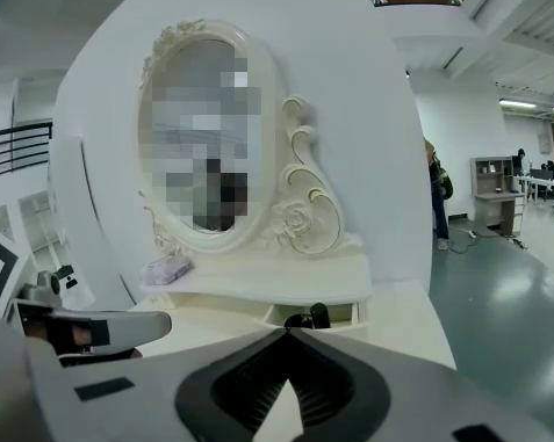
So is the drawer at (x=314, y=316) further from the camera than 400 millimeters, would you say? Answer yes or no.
No
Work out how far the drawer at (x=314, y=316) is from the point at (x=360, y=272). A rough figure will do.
11 centimeters
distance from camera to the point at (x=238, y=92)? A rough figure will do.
38 centimeters
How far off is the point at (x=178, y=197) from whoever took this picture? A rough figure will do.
54 centimeters
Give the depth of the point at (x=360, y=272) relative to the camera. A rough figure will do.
27 centimeters
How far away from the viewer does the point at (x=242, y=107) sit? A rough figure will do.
38 centimeters
